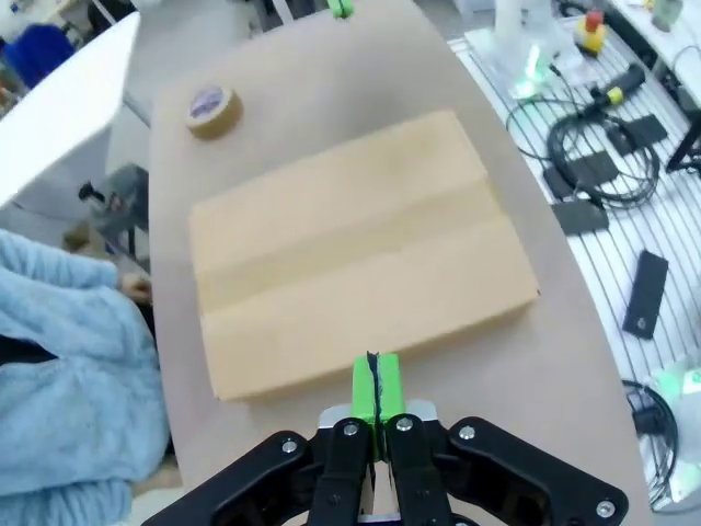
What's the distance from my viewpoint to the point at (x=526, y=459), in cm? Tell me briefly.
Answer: The camera is separated from the point at (x=526, y=459) by 8.5 centimetres.
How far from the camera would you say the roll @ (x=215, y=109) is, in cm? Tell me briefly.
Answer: From the viewpoint of this photo, the roll @ (x=215, y=109) is 62.4 centimetres away.
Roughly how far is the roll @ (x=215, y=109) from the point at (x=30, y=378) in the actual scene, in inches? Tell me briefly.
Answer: A straight line from the roll @ (x=215, y=109) to the point at (x=30, y=378) would be 20.5 inches long.
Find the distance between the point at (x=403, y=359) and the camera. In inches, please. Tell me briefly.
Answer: The point at (x=403, y=359) sits 18.3 inches from the camera.
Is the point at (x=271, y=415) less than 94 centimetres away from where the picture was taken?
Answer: yes
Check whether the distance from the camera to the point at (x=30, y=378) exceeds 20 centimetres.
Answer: yes
